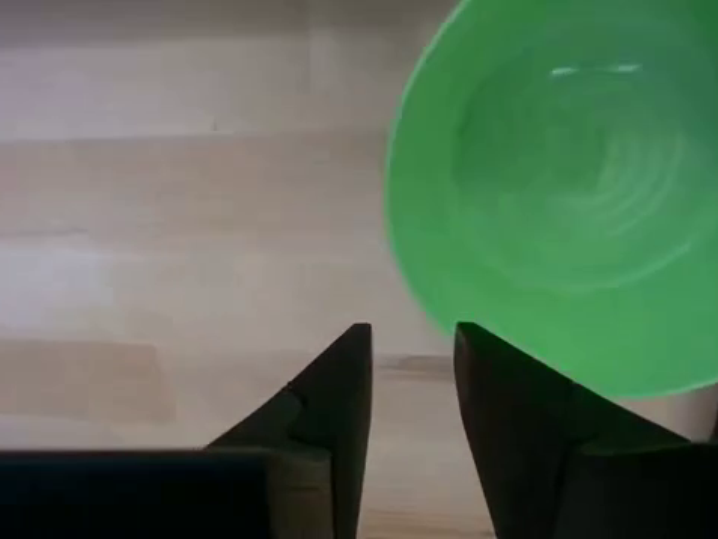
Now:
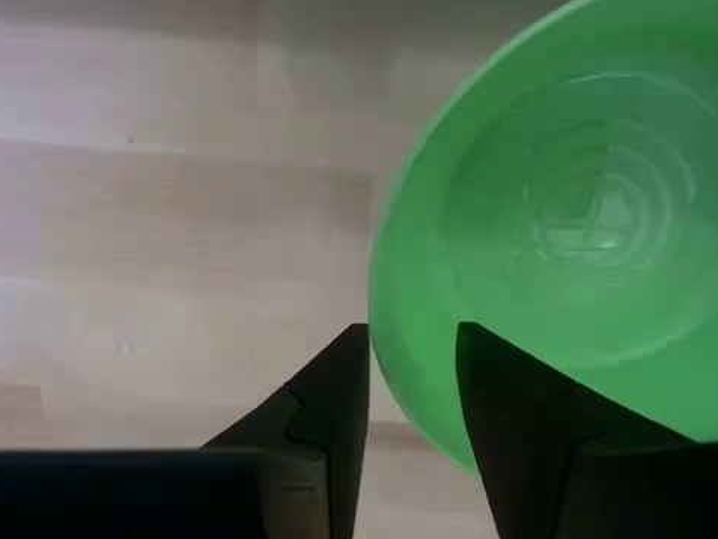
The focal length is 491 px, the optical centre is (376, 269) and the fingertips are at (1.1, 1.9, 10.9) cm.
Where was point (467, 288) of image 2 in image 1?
[483, 233]
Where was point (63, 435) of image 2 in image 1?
[174, 386]
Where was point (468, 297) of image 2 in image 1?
[485, 242]
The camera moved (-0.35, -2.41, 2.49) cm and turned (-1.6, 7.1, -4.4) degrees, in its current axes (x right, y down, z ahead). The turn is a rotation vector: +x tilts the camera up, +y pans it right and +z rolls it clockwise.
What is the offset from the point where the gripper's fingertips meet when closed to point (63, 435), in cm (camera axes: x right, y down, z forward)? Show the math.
Same point in image 1: (174, 386)
Lens distortion: small
Corrected for the turn = (174, 386) rotated by (1.6, -7.1, 4.4) degrees = (92, 359)
Parallax in y = 359 - 435 = -76 px
Pixels from centre = 359 - 269 = 90 px
Depth = (focal length * move down - pixels from centre * move ahead) / parallax = (491 * (-2.41) - 90 * 2.49) / (-76) = (-1183.31 - 224.1) / (-76) = -1407.41 / (-76) = 18.5 cm
Right of the camera ~ -12.0 cm
Down from the camera ~ 6.3 cm
Offset = (right, down, depth) - fingertips = (-12.0, 6.3, 18.5) - (1.1, 1.9, 10.9) = (-13.1, 4.4, 7.6) cm
Between the fingers? no
